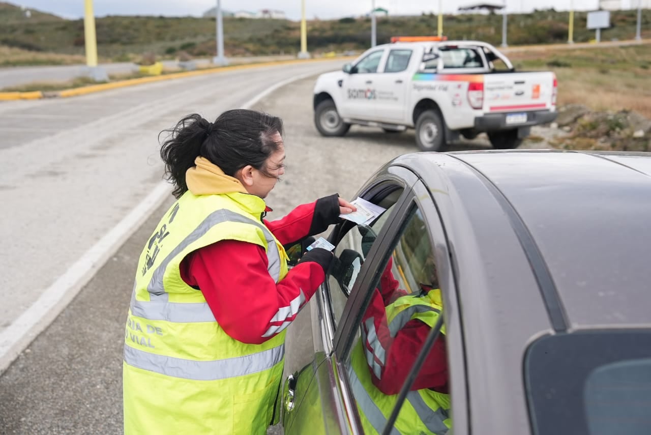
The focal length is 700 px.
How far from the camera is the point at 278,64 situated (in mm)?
43000

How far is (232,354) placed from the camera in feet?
6.62

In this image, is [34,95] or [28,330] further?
[34,95]

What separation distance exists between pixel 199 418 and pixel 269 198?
21.1 feet

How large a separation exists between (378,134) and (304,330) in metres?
12.1

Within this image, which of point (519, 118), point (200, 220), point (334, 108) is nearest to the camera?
point (200, 220)

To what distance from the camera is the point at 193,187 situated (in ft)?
7.08

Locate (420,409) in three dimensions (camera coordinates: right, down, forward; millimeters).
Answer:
(219, 442, 1615)

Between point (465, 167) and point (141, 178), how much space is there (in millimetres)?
8201

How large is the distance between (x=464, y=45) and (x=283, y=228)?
10113 mm

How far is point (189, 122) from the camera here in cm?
240

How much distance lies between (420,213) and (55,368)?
3174 millimetres

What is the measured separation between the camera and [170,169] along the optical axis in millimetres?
2496

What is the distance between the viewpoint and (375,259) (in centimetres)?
200

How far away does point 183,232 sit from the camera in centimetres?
201

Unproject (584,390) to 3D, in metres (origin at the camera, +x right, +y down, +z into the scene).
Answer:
(0.43, 0.29, 1.17)

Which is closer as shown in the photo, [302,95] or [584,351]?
[584,351]

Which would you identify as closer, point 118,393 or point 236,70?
point 118,393

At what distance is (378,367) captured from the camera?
1.80 m

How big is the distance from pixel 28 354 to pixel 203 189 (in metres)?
2.75

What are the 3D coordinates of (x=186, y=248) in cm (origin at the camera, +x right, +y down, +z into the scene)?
(-38, 9, 193)

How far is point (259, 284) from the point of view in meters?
1.93

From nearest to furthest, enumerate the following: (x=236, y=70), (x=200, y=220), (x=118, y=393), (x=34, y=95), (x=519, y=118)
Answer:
(x=200, y=220)
(x=118, y=393)
(x=519, y=118)
(x=34, y=95)
(x=236, y=70)
